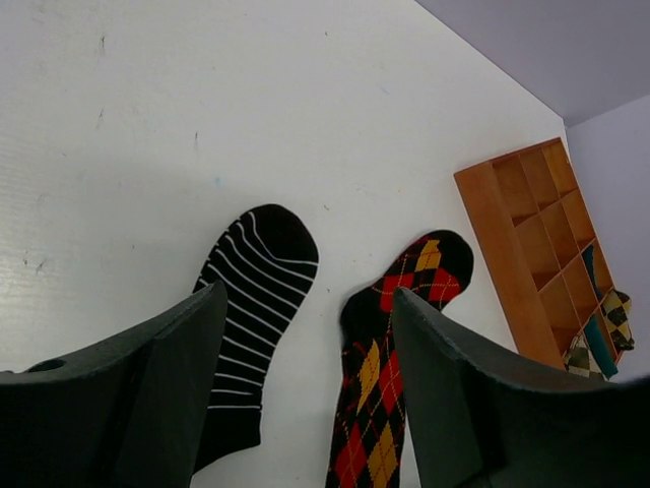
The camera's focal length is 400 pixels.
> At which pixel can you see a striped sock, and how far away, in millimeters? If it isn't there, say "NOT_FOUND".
(255, 306), 293 millimeters
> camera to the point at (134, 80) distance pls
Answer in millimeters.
280 millimeters.
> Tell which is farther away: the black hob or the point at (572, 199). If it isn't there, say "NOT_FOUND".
NOT_FOUND
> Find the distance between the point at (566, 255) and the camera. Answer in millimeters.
581 millimeters.
